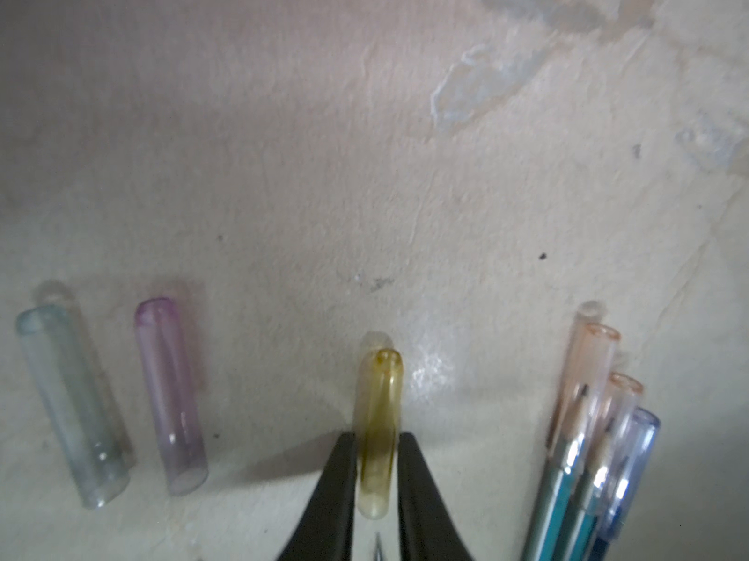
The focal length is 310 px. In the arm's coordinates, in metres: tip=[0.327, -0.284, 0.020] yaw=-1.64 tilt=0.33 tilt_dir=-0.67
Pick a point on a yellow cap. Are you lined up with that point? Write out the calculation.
Yellow cap: pixel (378, 388)
Going straight down, the gripper lands at: (380, 449)
Error right in the image ≈ -0.001 m
Error up in the image ≈ 0.021 m
Image right, in the arm's axes = (cos(yaw), sin(yaw)) = (cos(-1.64), sin(-1.64)) = (-0.069, -0.998)
Image up, in the arm's axes = (-sin(yaw), cos(yaw)) = (0.998, -0.069)
Move = error right × image right + error up × image up = -0.001 × (-0.069, -0.998) + 0.021 × (0.998, -0.069) = (0.021, 0.000) m
New position = tip + move = (0.327, -0.284) + (0.021, 0.000) = (0.348, -0.284) m
Length of the move = √(0.021² + 0.000²) = 0.021 m
Lined up (within 0.02 m)? 0.021 ≥ 0.02, so no
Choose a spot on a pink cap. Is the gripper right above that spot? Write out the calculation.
Pink cap: pixel (170, 394)
Going straight down, the gripper lands at: (380, 449)
Error right in the image ≈ -0.054 m
Error up in the image ≈ 0.024 m
Image right, in the arm's axes = (cos(yaw), sin(yaw)) = (cos(-1.64), sin(-1.64)) = (-0.069, -0.998)
Image up, in the arm's axes = (-sin(yaw), cos(yaw)) = (0.998, -0.069)
Move = error right × image right + error up × image up = -0.054 × (-0.069, -0.998) + 0.024 × (0.998, -0.069) = (0.028, 0.052) m
New position = tip + move = (0.327, -0.284) + (0.028, 0.052) = (0.355, -0.232) m
Length of the move = √(0.028² + 0.052²) = 0.059 m
Lined up (within 0.02 m)? 0.059 ≥ 0.02, so no
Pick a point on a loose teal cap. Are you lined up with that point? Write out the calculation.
Loose teal cap: pixel (71, 407)
Going straight down, the gripper lands at: (380, 449)
Error right in the image ≈ -0.079 m
Error up in the image ≈ 0.022 m
Image right, in the arm's axes = (cos(yaw), sin(yaw)) = (cos(-1.64), sin(-1.64)) = (-0.069, -0.998)
Image up, in the arm's axes = (-sin(yaw), cos(yaw)) = (0.998, -0.069)
Move = error right × image right + error up × image up = -0.079 × (-0.069, -0.998) + 0.022 × (0.998, -0.069) = (0.027, 0.077) m
New position = tip + move = (0.327, -0.284) + (0.027, 0.077) = (0.354, -0.207) m
Length of the move = √(0.027² + 0.077²) = 0.082 m
Lined up (within 0.02 m)? 0.082 ≥ 0.02, so no
